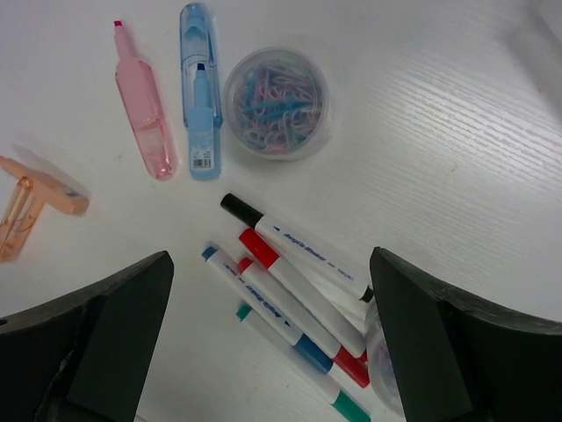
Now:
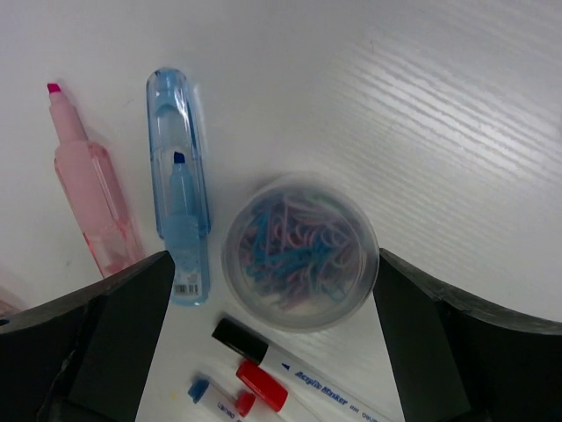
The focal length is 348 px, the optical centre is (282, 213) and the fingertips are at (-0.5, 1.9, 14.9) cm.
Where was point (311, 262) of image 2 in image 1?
[285, 111]
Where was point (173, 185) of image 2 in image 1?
[196, 87]
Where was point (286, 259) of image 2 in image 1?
[268, 108]
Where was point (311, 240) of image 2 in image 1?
[285, 93]
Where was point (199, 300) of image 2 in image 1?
[212, 172]
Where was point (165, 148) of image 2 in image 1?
[191, 60]
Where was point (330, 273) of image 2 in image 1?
[299, 120]
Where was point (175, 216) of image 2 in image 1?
[196, 108]
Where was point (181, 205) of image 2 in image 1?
[200, 100]
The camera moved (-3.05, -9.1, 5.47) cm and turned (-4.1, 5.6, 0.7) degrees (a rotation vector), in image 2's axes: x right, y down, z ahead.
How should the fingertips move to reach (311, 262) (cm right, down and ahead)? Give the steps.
Same point in image 1: (285, 111)
Lens distortion: small
Without the rotation = (285, 111) rotated by (4.1, -5.6, -0.7) degrees = (249, 83)
Disparity in y = 83 - 262 = -179 px
Pixels from centre = 83 - 213 = -130 px
Depth = (focal length · move down - pixels from centre · move ahead) / disparity = (348 · (-9.1) - (-130) · 5.47) / (-179) = (-3166.8 - (-711.1)) / (-179) = -2455.7 / (-179) = 13.7 cm
Right of the camera = (x - centre x) · depth / focal length = (311 - 282) · 13.7 / 348 = 1.1 cm
Down from the camera = (y - centre y) · depth / focal length = (262 - 213) · 13.7 / 348 = 1.9 cm
Offset = (right, down, depth) - fingertips = (1.1, 1.9, 13.7) - (-0.5, 1.9, 14.9) = (1.6, 0.0, -1.2) cm
Would closing now pinch that exact spot? yes
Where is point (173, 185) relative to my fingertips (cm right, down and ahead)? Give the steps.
Same point in image 1: (196, 87)
Lens distortion: small
Without the rotation = (196, 87) rotated by (4.1, -5.6, -0.7) degrees = (154, 55)
Disparity in y = 55 - 185 = -130 px
Pixels from centre = 55 - 213 = -158 px
Depth = (focal length · move down - pixels from centre · move ahead) / disparity = (348 · (-9.1) - (-158) · 5.47) / (-130) = (-3166.8 - (-864.26)) / (-130) = -2302.54 / (-130) = 17.7 cm
Right of the camera = (x - centre x) · depth / focal length = (173 - 282) · 17.7 / 348 = -5.5 cm
Down from the camera = (y - centre y) · depth / focal length = (185 - 213) · 17.7 / 348 = -1.4 cm
Offset = (right, down, depth) - fingertips = (-5.5, -1.4, 17.7) - (-0.5, 1.9, 14.9) = (-5.0, -3.3, 2.8) cm
Would closing now pinch that exact spot? no
